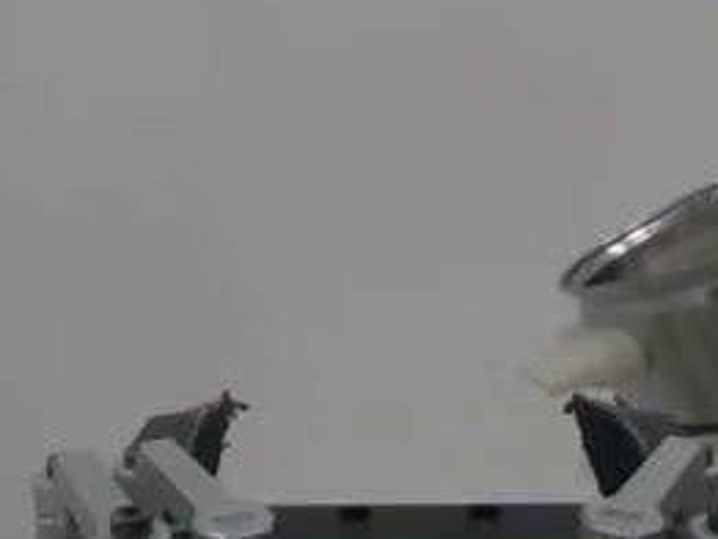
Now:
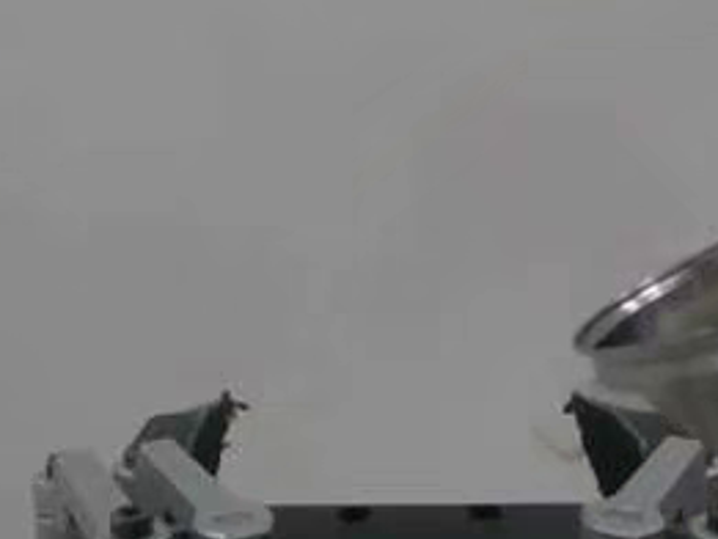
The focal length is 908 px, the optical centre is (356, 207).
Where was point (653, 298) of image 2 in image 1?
[638, 241]
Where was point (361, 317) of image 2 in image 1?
[352, 266]
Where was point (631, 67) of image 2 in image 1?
[616, 15]
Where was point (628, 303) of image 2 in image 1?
[615, 247]
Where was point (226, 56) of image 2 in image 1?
[214, 8]
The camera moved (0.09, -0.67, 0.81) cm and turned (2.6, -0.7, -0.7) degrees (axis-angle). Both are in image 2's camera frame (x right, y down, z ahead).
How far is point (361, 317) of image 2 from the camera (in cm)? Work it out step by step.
In image 1: (352, 266)
Lens distortion: small
Without the rotation = (352, 266) rotated by (-2.6, 0.7, 0.7) degrees = (362, 308)
Shift in y = 308 - 317 = -9 px, too small to triangulate
Depth ≈ 71.6 cm
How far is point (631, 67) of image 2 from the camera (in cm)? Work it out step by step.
In image 1: (616, 15)
Lens distortion: small
Without the rotation = (616, 15) rotated by (-2.6, 0.7, 0.7) degrees = (628, 60)
Shift in y = 60 - 67 = -7 px, too small to triangulate
Depth ≈ 76.5 cm
